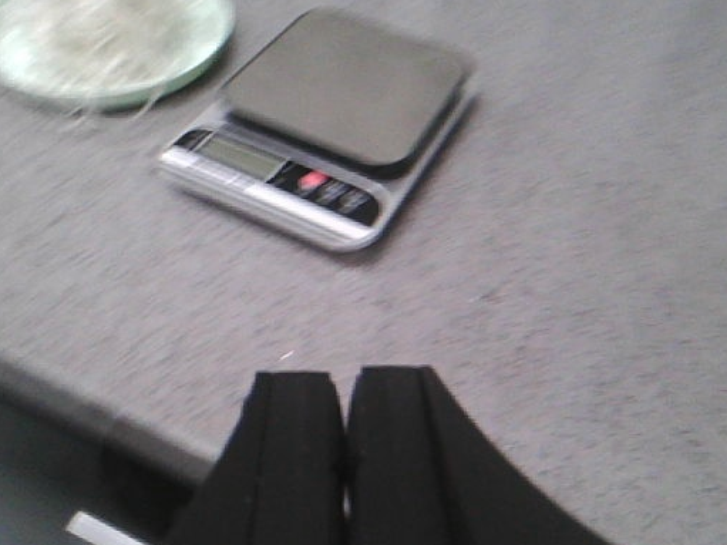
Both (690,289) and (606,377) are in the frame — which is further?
(690,289)

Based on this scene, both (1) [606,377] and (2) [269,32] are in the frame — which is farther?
(2) [269,32]

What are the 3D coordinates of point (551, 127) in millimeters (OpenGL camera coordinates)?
(136, 106, -512)

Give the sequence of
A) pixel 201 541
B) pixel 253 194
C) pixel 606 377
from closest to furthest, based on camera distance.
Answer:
1. pixel 201 541
2. pixel 606 377
3. pixel 253 194

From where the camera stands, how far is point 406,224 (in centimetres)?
43.2

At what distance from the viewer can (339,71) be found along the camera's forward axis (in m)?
0.47

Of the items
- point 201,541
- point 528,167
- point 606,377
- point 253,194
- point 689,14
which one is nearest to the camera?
point 201,541

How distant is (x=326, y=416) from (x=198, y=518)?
0.081ft

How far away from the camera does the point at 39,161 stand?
43.7 centimetres

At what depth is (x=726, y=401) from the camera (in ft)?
1.22

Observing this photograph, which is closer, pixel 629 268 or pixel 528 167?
pixel 629 268

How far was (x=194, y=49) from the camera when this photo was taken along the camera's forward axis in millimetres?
512

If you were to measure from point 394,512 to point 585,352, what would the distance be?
32.2 centimetres

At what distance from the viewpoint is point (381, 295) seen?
0.39 metres

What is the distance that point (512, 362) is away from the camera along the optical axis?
0.37 metres

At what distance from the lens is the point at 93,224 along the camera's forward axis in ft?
1.34

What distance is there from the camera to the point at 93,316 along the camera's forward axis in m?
0.36

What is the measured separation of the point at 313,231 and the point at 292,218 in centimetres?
1.5

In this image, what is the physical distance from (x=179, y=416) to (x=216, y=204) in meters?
0.14

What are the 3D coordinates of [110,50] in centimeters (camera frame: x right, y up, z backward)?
(-17.1, 14.9, -45.9)

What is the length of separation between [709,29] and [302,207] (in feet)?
1.46

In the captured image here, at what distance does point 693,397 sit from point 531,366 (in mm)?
81

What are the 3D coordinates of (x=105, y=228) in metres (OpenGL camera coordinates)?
(-0.152, 0.026, -0.406)
